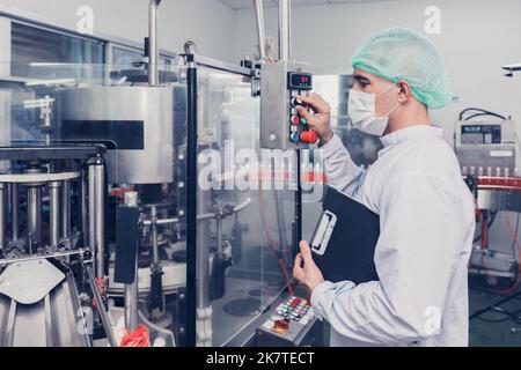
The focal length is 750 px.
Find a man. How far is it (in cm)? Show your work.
Pixel: (400, 204)
Edges: (393, 28), (402, 345)
Size in pixels = √((402 - 393)² + (345 - 28)²) = 317 px
Real size ≈ 91.1 cm
Depth = focal length × real size / size in pixels = 750 × 91.1 / 317 = 215.5 cm
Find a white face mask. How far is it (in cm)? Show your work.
Pixel: (367, 112)
Edges: (352, 89), (382, 134)
Size in pixels = √((382 - 352)² + (134 - 89)²) = 54 px
Real size ≈ 16.9 cm
Depth = focal length × real size / size in pixels = 750 × 16.9 / 54 = 234.7 cm
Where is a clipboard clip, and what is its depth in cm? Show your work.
Pixel: (323, 232)
Edges: (316, 253), (330, 212)
Size in pixels = √((330 - 316)² + (253 - 212)²) = 43 px
Real size ≈ 13.8 cm
Depth = focal length × real size / size in pixels = 750 × 13.8 / 43 = 240.7 cm
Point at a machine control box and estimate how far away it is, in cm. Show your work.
Pixel: (285, 106)
Edges: (283, 61), (286, 148)
Size in pixels = √((286 - 283)² + (148 - 61)²) = 87 px
Real size ≈ 27.8 cm
Depth = focal length × real size / size in pixels = 750 × 27.8 / 87 = 239.7 cm
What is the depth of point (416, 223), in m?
2.036
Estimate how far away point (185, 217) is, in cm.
257.9
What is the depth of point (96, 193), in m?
2.407
